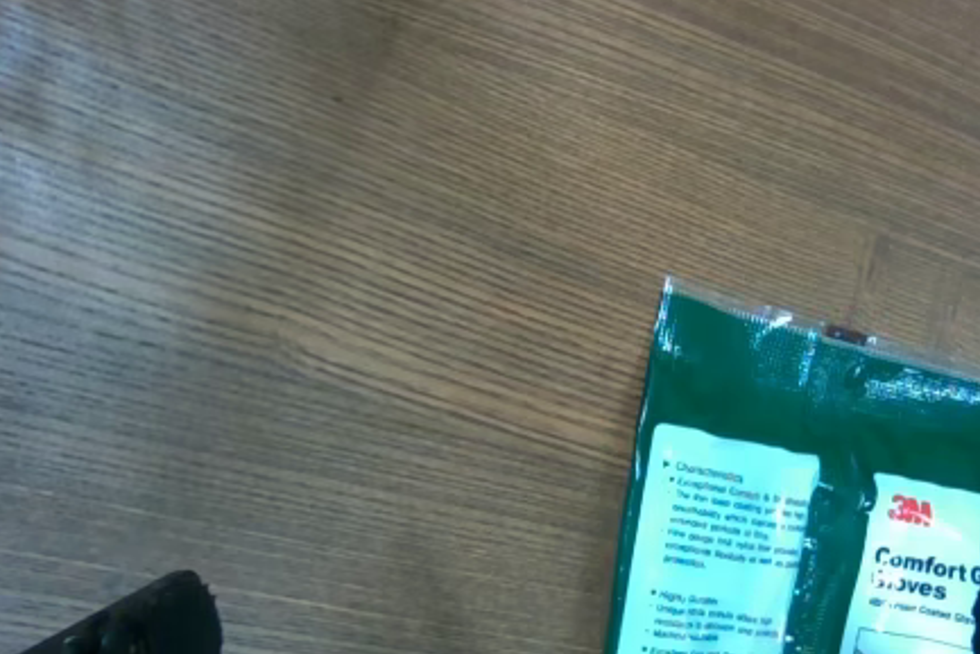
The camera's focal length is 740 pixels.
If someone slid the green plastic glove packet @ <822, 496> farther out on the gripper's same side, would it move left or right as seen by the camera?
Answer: right
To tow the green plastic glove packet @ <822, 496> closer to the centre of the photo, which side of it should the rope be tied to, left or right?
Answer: left
